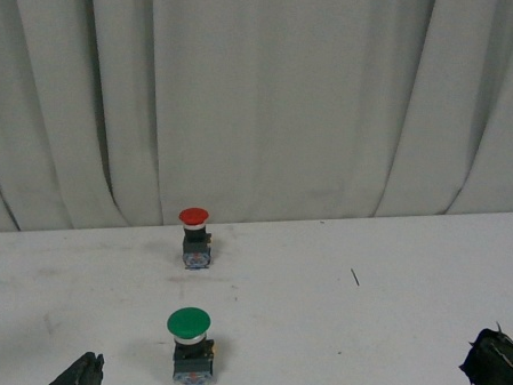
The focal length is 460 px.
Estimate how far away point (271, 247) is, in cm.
65.7
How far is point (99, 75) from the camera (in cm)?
58.4
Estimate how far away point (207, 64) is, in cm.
56.7
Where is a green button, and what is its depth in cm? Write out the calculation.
Location: (187, 323)
Edge pixels: (167, 323), (209, 323)
Size in the image = 209 - 167 = 42 px
Physical size ≈ 3.8 cm
Distance from the camera = focal length × physical size / size in the image = 460 × 3.8 / 42 = 41.6 cm
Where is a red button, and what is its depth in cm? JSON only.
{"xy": [192, 217], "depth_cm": 58.4}
